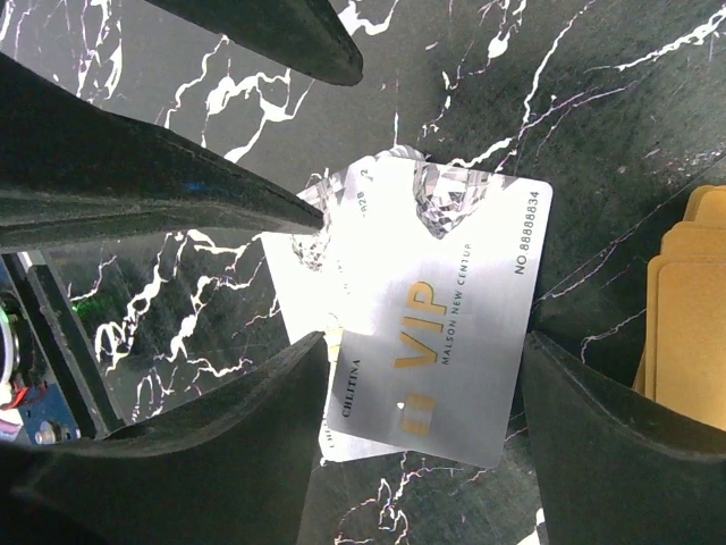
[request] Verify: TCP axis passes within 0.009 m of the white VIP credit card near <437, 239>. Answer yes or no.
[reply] no
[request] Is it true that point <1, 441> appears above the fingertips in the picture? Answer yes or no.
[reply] no
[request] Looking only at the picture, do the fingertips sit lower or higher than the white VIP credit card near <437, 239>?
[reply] lower
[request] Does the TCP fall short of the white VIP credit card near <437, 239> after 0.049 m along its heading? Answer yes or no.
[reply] no
